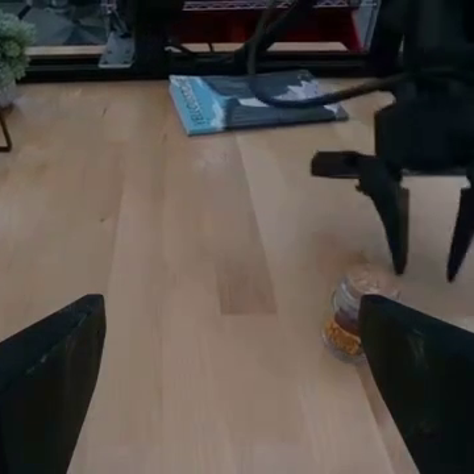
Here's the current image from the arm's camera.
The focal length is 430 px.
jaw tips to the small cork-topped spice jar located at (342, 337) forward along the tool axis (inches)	5.6
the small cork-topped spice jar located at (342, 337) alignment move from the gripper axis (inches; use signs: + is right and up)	[+3.4, -3.9]
